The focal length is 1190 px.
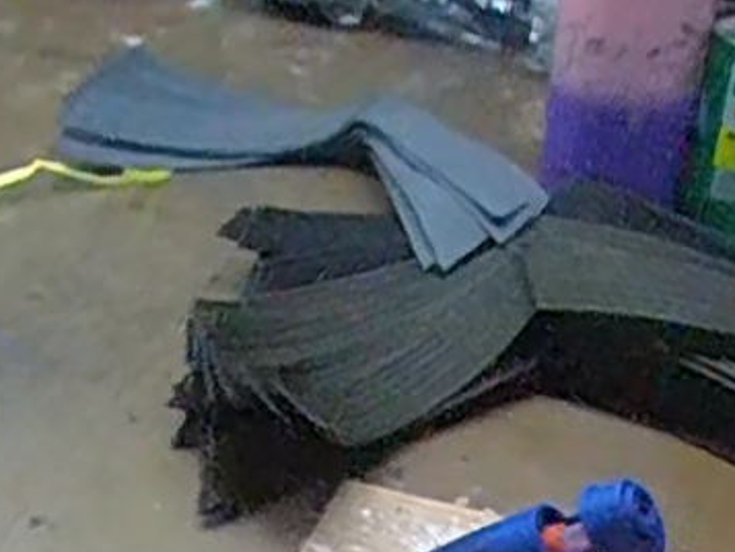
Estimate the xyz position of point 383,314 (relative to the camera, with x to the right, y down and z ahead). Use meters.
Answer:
(0.008, 0.019, 0.590)

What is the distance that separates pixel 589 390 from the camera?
55.9cm

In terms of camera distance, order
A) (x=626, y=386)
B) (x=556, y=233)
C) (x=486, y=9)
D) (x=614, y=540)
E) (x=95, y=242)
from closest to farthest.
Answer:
(x=614, y=540) < (x=626, y=386) < (x=556, y=233) < (x=95, y=242) < (x=486, y=9)

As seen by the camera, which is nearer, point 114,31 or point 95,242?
point 95,242

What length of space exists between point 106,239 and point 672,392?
1.082ft

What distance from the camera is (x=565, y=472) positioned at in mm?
533

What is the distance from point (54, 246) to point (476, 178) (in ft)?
0.778

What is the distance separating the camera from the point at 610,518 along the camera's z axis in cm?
37.7

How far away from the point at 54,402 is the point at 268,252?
0.129 meters

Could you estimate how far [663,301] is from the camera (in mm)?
556

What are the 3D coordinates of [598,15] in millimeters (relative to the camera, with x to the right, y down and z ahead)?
(125, -141, 645)

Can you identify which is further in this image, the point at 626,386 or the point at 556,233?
the point at 556,233

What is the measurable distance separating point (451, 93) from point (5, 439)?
49.7 centimetres

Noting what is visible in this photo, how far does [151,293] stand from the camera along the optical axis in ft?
2.077

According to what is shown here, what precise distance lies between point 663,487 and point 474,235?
16.6 cm

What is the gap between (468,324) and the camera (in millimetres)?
584

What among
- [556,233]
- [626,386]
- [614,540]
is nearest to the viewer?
[614,540]

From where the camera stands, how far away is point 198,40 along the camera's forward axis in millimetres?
975

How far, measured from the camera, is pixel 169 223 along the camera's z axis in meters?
0.695

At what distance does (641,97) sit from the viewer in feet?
2.215

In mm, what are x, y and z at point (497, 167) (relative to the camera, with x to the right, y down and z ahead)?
(71, -59, 656)

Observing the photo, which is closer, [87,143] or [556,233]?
[556,233]

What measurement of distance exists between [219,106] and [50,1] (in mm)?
295
